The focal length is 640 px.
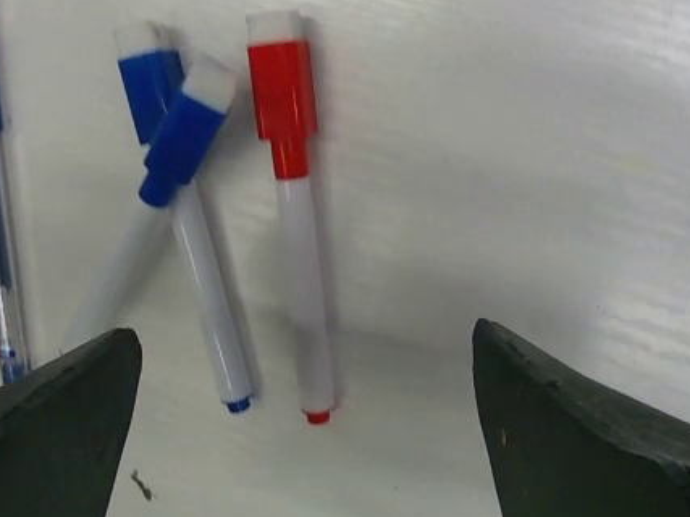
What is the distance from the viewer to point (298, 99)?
6.16 inches

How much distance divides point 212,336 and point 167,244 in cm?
3.0

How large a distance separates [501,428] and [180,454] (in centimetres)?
12.1

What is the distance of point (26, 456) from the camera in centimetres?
9.4

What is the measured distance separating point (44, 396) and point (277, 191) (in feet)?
0.278

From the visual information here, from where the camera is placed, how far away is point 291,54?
0.503ft

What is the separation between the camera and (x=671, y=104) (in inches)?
5.79

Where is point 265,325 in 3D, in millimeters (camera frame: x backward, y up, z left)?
(-187, -20, 23)

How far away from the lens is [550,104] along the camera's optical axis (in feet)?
0.502

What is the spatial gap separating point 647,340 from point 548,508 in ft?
0.258

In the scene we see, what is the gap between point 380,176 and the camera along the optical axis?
0.167 metres

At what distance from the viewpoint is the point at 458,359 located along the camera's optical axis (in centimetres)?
17.6

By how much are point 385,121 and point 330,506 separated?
0.392 ft

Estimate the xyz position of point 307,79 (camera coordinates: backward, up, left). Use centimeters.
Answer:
(-15.9, 4.5, 0.9)

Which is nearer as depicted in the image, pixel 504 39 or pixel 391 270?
pixel 504 39

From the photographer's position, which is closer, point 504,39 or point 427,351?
point 504,39

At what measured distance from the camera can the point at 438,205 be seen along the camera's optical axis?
16.6 centimetres

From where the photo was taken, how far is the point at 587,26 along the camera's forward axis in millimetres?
146

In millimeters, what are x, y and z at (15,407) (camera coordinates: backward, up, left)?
(-93, -22, 49)

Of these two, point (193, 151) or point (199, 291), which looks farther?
point (199, 291)

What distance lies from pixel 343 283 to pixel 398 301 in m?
0.016
